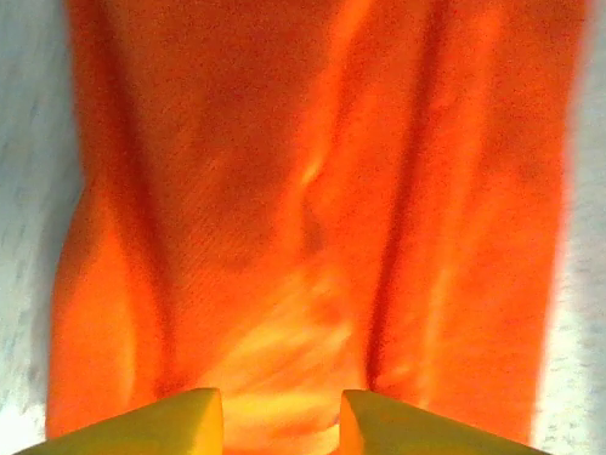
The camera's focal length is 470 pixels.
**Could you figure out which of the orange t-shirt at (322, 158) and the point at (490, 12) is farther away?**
The point at (490, 12).

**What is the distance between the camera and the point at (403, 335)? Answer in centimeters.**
Approximately 20.1 cm.

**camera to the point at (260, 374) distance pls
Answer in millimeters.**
156 mm, roughly.

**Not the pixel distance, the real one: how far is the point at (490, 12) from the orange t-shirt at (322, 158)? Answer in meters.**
Looks like 0.106 m.

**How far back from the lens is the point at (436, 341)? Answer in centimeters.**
That's 20.9 cm.

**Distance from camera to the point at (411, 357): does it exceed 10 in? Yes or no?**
No.

